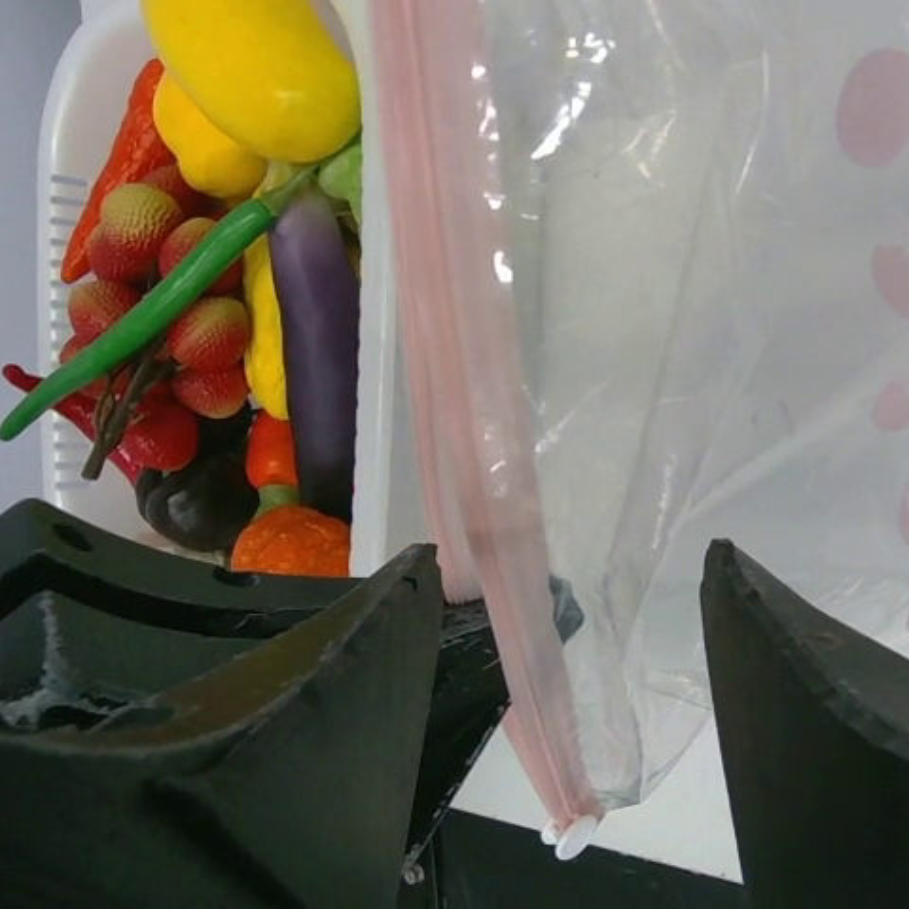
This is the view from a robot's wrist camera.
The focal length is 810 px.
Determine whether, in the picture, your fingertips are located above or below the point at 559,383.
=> below
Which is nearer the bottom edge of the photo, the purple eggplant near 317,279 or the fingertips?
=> the fingertips
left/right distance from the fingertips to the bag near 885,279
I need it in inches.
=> 5.2 to the right
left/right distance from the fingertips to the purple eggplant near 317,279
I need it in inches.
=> 4.5 to the left
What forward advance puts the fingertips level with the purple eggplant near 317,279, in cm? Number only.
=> 21.9
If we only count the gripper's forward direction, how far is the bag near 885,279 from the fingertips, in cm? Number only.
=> 18.2
